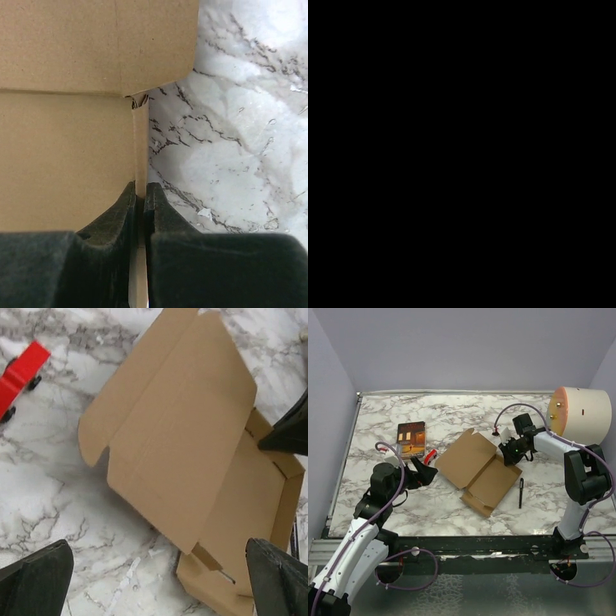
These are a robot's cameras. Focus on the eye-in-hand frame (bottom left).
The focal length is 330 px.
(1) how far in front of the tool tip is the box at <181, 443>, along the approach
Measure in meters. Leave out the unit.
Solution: 0.152
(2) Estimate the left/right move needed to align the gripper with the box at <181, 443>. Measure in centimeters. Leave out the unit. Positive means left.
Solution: -1.4
